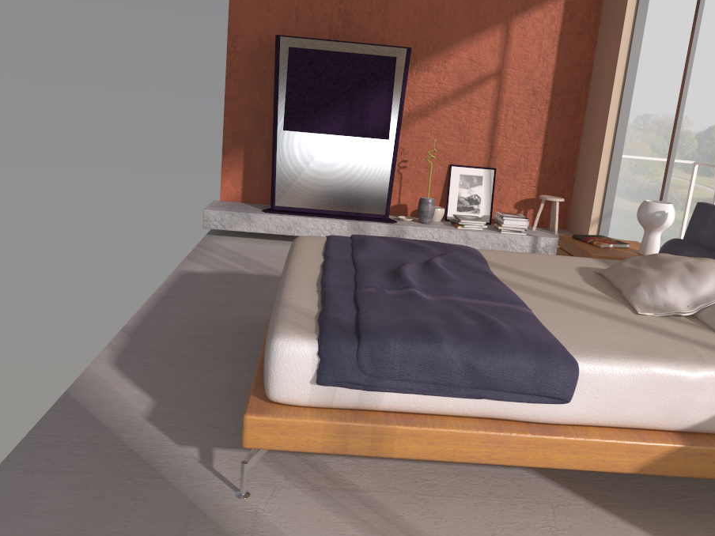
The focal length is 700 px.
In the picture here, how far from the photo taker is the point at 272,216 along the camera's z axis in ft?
20.9

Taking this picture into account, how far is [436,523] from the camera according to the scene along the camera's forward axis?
237 centimetres

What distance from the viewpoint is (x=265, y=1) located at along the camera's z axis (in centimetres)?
648

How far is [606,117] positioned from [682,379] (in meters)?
4.40

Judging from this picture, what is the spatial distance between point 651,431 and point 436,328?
852mm

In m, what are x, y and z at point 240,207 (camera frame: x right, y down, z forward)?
(-1.11, -0.57, 6.61)

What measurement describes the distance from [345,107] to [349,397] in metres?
4.34

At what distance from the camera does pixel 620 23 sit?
616 centimetres

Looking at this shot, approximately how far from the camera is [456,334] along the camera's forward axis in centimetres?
245

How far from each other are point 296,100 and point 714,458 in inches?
187

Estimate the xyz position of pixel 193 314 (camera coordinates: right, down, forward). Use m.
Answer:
(-1.00, 0.28, 4.27)

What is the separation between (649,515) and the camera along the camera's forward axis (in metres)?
2.54

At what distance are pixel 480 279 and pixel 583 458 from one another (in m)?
1.07

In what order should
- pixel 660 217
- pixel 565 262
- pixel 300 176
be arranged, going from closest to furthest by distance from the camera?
1. pixel 565 262
2. pixel 660 217
3. pixel 300 176

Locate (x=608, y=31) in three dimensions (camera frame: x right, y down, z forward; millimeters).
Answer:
(2297, -2167, 6417)

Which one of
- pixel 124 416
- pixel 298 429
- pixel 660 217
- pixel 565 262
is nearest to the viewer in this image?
pixel 298 429

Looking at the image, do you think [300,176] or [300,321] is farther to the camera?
[300,176]

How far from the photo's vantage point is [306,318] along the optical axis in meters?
2.57

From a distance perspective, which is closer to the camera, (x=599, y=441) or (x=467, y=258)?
(x=599, y=441)

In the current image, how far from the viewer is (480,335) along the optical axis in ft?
8.08

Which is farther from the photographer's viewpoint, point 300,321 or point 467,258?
point 467,258

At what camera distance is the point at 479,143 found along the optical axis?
6.86 meters

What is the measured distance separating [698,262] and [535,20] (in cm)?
412
